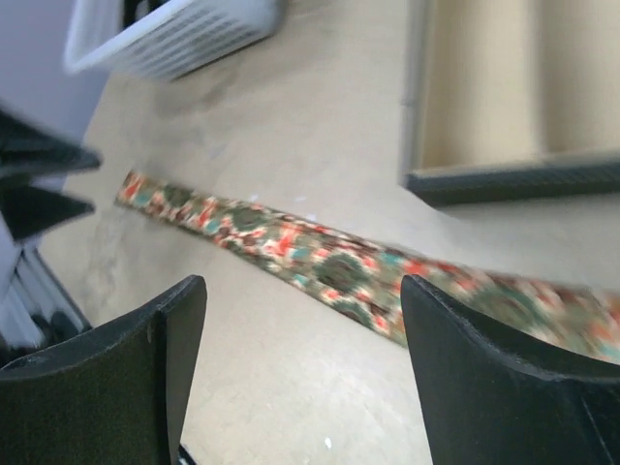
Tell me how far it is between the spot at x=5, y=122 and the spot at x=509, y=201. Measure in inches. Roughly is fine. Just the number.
15

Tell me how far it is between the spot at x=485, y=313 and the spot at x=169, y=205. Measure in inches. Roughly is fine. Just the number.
13

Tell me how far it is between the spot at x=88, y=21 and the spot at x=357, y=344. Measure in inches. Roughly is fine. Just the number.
18

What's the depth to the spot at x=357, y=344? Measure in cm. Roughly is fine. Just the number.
29

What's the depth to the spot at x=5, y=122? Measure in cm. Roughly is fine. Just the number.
33

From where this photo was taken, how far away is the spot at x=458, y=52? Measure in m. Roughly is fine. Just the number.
0.29

